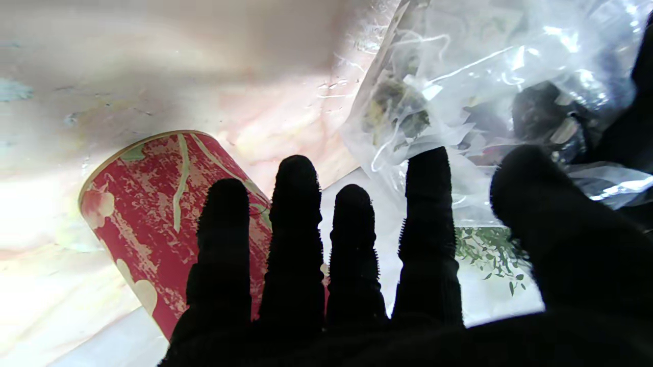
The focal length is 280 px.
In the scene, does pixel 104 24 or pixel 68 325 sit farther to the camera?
pixel 68 325

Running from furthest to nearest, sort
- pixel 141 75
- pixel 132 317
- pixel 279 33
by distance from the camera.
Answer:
pixel 132 317, pixel 279 33, pixel 141 75

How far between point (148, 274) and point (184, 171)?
0.063 metres

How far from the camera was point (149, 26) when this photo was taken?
13.0cm

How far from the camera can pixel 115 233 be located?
163 mm

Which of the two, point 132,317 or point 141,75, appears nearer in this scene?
point 141,75

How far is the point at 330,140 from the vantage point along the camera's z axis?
42.6cm

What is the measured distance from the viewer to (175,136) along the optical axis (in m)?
0.188

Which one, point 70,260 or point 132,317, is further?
point 132,317

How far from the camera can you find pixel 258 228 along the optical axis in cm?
17.2

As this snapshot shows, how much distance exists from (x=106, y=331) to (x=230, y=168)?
305mm

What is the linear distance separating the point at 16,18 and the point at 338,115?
0.316 meters

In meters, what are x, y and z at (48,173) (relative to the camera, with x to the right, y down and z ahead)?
(-0.151, -0.004, 0.146)

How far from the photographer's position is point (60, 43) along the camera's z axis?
0.110 meters

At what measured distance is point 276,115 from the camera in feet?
0.885

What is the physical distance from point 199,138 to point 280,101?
0.276 feet

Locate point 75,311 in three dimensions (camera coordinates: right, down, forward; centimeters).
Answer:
(-24.3, 12.4, 26.0)

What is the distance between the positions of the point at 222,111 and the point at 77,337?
307 mm

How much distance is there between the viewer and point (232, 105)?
0.213 metres

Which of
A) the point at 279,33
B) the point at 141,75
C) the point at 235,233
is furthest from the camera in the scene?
the point at 279,33

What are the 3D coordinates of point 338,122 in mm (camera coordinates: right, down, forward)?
(10, -82, 401)

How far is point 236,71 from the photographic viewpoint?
0.630 feet

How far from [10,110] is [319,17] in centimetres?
18.6
